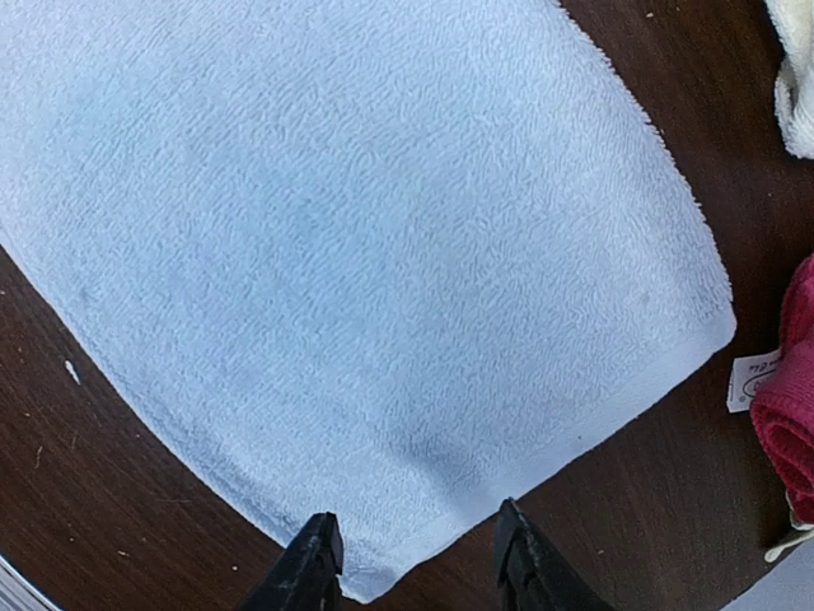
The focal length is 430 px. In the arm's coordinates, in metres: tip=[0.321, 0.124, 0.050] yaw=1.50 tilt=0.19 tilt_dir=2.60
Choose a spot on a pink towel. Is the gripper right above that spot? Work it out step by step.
Pink towel: at (784, 401)
Where the gripper would land: (408, 446)
Gap right in the picture ~ 0.120 m
Gap up in the picture ~ 0.018 m
Picture right, in the arm's axes = (cos(yaw), sin(yaw)) = (cos(1.50), sin(1.50)) = (0.071, 0.997)
Picture up, in the arm's axes = (-sin(yaw), cos(yaw)) = (-0.997, 0.071)
Move = gap right * picture right + gap up * picture up = 0.120 * (0.071, 0.997) + 0.018 * (-0.997, 0.071) = (-0.009, 0.121) m
Target = tip + move = (0.321, 0.124) + (-0.009, 0.121) = (0.312, 0.245) m
Distance to move = sqrt((-0.009)**2 + 0.121**2) = 0.121 m
Lined up (within 0.02 m)? 0.121 >= 0.02, so no
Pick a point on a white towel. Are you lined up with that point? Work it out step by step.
White towel: at (383, 253)
Where the gripper would land: (408, 446)
Gap right in the picture ~ -0.004 m
Gap up in the picture ~ 0.061 m
Picture right, in the arm's axes = (cos(yaw), sin(yaw)) = (cos(1.50), sin(1.50)) = (0.071, 0.997)
Picture up, in the arm's axes = (-sin(yaw), cos(yaw)) = (-0.997, 0.071)
Move = gap right * picture right + gap up * picture up = -0.004 * (0.071, 0.997) + 0.061 * (-0.997, 0.071) = (-0.061, 0.000) m
Target = tip + move = (0.321, 0.124) + (-0.061, 0.000) = (0.260, 0.124) m
Distance to move = sqrt((-0.061)**2 + 0.000**2) = 0.061 m
Lined up (within 0.02 m)? 0.061 >= 0.02, so no
